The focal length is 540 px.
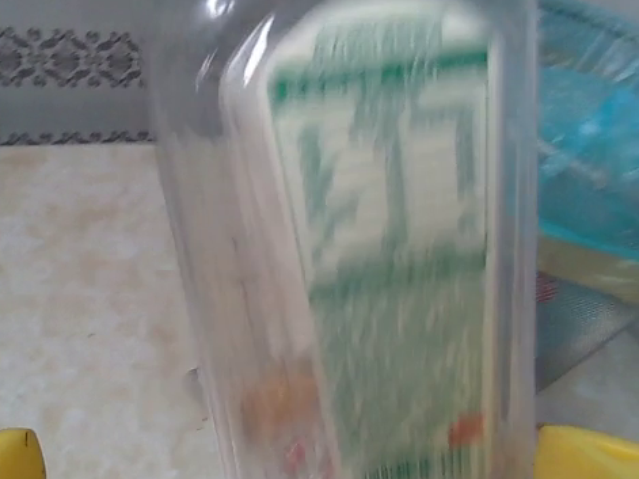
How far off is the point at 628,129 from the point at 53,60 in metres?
0.569

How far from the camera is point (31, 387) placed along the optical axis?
1.286 ft

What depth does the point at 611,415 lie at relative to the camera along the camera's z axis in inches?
20.86

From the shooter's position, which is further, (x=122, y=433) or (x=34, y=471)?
(x=122, y=433)

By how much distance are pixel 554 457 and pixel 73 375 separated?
1.320 ft

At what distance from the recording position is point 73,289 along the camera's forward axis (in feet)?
1.517

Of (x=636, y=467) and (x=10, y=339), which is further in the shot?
(x=10, y=339)

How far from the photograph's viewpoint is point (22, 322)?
16.80 inches

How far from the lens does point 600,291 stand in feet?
0.972

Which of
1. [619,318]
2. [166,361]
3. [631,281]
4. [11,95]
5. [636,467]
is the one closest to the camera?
[636,467]

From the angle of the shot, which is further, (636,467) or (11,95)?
(11,95)

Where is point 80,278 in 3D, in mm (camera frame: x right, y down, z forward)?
(-218, 36, 473)

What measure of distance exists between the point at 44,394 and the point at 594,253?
385 millimetres

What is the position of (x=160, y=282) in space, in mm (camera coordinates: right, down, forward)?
(-150, 41, 494)

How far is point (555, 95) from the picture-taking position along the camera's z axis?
0.265 meters

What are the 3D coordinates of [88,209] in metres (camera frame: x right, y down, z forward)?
(-0.236, -0.031, 0.533)

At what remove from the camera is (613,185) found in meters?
0.256

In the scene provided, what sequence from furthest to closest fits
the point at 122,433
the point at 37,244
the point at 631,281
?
the point at 37,244 > the point at 122,433 > the point at 631,281

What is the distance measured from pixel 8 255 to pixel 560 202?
44.9cm

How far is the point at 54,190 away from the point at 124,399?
0.826ft

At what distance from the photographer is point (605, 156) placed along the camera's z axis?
25.5cm

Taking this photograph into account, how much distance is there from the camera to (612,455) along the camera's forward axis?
82mm

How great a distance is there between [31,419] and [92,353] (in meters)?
0.069
